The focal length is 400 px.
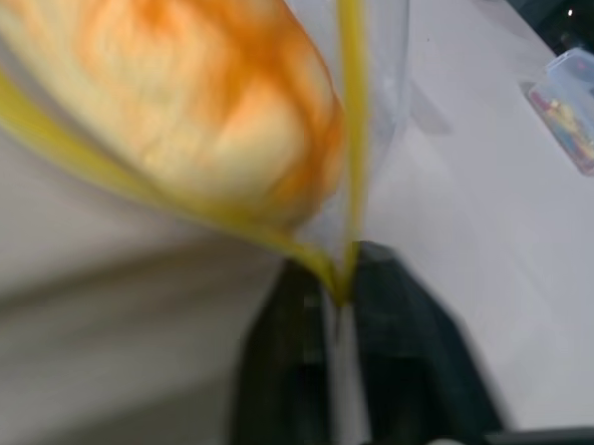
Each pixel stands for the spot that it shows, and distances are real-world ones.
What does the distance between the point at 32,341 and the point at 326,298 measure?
6.2 cm

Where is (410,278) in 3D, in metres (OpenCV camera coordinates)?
(0.022, 0.011, 0.077)

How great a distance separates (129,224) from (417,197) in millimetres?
119

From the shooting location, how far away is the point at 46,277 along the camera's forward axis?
8.9 cm

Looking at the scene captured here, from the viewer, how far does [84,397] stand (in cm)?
8.2

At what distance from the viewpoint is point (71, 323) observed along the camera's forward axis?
87 mm

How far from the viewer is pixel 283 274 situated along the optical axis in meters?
0.082

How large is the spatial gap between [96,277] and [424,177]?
0.456 feet

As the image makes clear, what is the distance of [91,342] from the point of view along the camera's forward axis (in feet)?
0.285

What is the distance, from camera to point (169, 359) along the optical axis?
9.0 centimetres

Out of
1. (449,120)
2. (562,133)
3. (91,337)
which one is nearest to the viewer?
(91,337)

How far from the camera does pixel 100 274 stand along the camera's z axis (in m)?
0.092

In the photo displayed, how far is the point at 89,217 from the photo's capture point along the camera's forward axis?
0.094 metres

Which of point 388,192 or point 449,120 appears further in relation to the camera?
point 449,120

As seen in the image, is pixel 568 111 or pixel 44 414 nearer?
pixel 44 414

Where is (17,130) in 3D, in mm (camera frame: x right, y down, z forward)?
(-63, -21, 89)

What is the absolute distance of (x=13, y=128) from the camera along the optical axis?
0.297ft

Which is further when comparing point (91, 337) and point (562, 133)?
point (562, 133)

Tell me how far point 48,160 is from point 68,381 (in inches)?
1.87

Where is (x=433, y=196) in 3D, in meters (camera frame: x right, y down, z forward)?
(0.060, -0.011, 0.174)

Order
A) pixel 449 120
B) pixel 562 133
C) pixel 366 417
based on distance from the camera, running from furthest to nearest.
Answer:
pixel 562 133
pixel 449 120
pixel 366 417

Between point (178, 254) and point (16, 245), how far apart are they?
36 millimetres

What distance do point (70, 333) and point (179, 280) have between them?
25 millimetres
